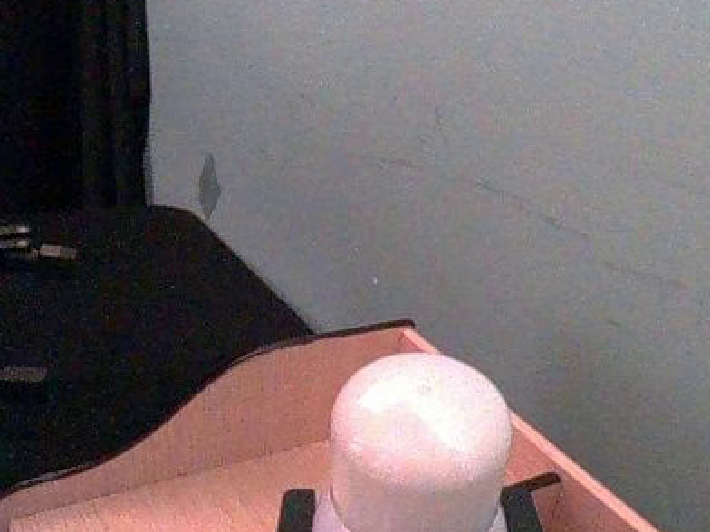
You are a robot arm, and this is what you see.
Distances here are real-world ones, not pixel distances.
dist the point at column 471, row 505 to the point at column 134, row 408? -> I get 40.1 centimetres.
please estimate depth for the point at column 89, row 60 -> 87.7 centimetres, roughly.
How far is it from the point at column 29, row 181 over to the point at column 89, row 60? -> Straight line: 17.1 centimetres.
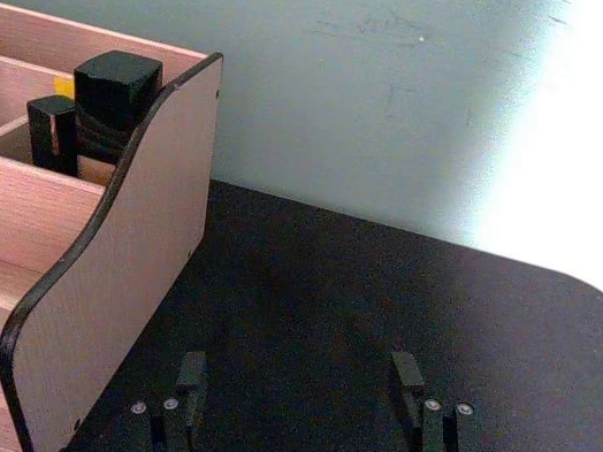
dist the point at column 435, row 131 to the point at column 574, row 99? -> I get 10.1 centimetres.
please estimate depth for the point at column 528, row 147 -> 37.3 centimetres, roughly.
How far is it from the point at column 199, row 255 over to the point at column 367, row 266? -> Straight line: 13.1 centimetres.
